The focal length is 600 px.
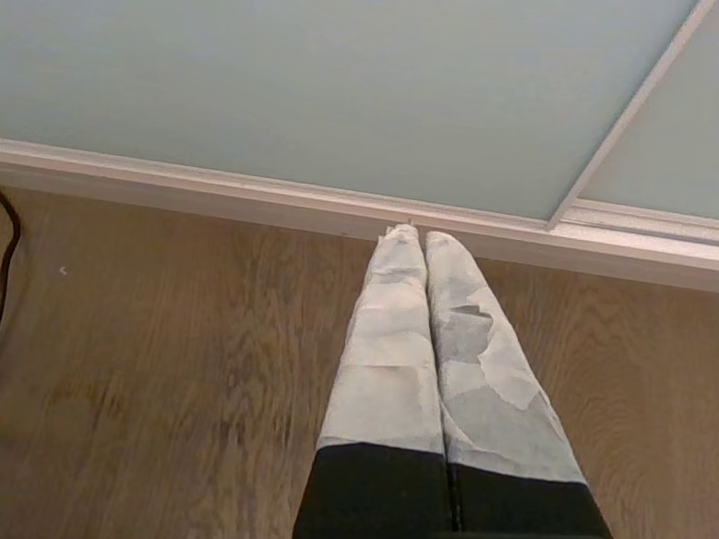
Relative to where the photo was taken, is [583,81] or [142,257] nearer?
[583,81]

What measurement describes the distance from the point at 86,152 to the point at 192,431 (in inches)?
14.86

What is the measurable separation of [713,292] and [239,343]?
25.93 inches

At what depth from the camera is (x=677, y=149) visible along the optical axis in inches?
24.41

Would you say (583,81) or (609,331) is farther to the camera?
(609,331)

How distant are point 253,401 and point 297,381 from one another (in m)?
0.057

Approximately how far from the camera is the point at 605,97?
1.860 feet

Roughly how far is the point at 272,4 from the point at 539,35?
0.234m

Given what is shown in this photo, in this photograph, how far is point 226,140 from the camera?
70.2 centimetres

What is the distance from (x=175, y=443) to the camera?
679 millimetres

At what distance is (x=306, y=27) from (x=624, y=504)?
63.5 cm

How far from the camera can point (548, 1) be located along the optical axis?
0.486 meters

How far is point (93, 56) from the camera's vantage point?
60.6cm

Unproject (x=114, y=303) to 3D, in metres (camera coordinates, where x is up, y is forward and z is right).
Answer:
(-0.043, 0.749, -0.308)

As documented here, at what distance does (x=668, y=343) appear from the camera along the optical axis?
2.603 feet

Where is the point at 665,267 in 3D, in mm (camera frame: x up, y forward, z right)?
(3, 795, 413)

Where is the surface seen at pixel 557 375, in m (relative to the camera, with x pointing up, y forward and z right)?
(-0.136, 0.756, 0.254)

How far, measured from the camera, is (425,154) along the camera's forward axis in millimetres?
675

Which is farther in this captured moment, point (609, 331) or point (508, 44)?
point (609, 331)

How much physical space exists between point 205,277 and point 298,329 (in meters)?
0.142

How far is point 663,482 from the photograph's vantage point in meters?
0.712
